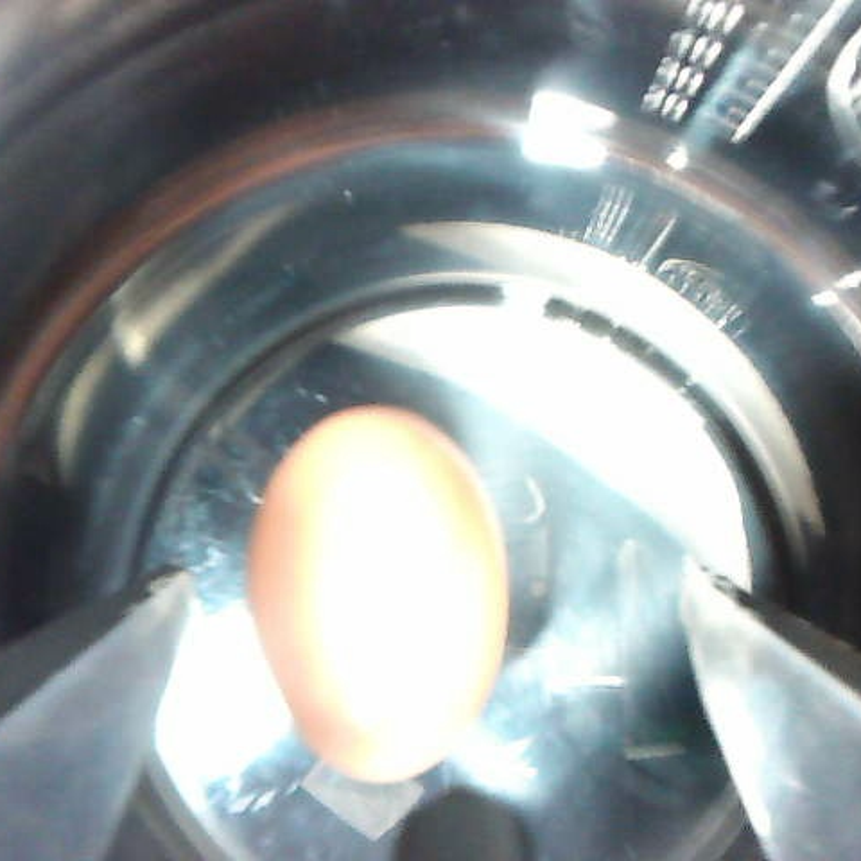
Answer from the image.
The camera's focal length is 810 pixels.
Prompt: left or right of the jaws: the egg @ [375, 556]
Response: It's left for the egg @ [375, 556].

